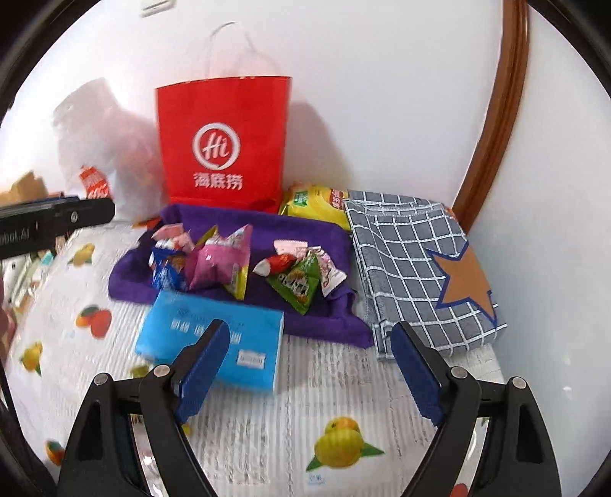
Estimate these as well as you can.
Input: What distance separates the grey checked cloth near (420, 267) from the camera? Report lengths in centimetres. Digits only.
Output: 38.3
Input: What distance separates the pink packet near (219, 262) from the camera? Report lengths in centimetres. Digits only.
Output: 28.6
Input: What distance separates the red paper bag near (225, 141) from the camera? Report lengths in centimetres. Digits only.
Output: 32.8
Input: What distance separates the purple cloth near (305, 233) from the camera? Report lengths in centimetres. Digits only.
Output: 41.7
Input: What distance separates the spot at (316, 376) from the camera? Report lengths in centimetres. Digits only.
Output: 25.5
Input: What distance separates the blue tissue pack near (259, 332) from the camera? Report lengths in centimetres. Digits only.
Output: 22.4
